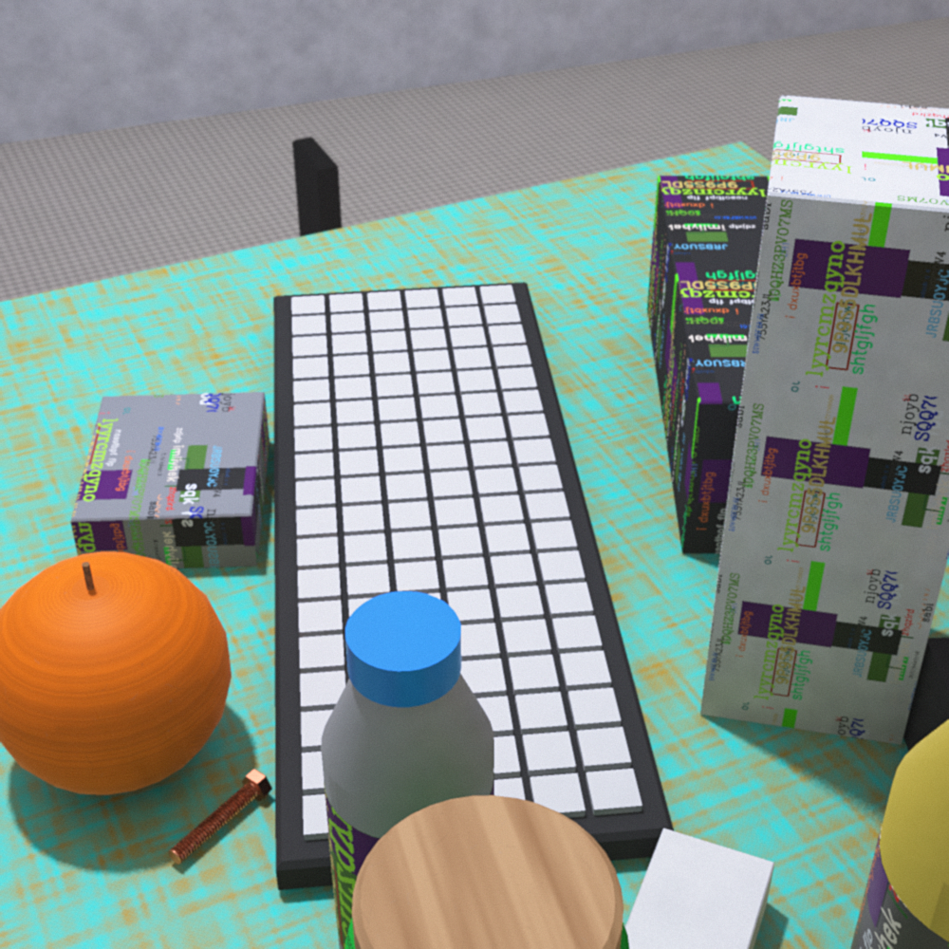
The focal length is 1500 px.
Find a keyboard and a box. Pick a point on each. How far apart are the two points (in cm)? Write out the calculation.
Keyboard: at (462, 518), depth ~ 61.2 cm
Box: at (840, 429), depth ~ 46.2 cm
Offset across the image ~ 12.2 cm
Depth offset = 61.2 - 46.2 = 15.0 cm
Straight-line distance = sqrt(offset across the image**2 + depth offset**2) = sqrt(12.2**2 + 15.0**2) = 19.3 cm
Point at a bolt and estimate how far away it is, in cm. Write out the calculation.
Position in the image: (222, 814)
Edge pixels: (176, 863), (266, 776)
Size in pixels = sqrt((266 - 176)**2 + (863 - 776)**2) = 125 px
True size ~ 4.2 cm
Depth = focal length * true size / size in pixels = 1500 * 4.2 / 125 = 50.4 cm
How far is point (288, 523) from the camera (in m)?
0.61
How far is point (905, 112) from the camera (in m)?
0.46
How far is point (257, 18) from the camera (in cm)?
276.3
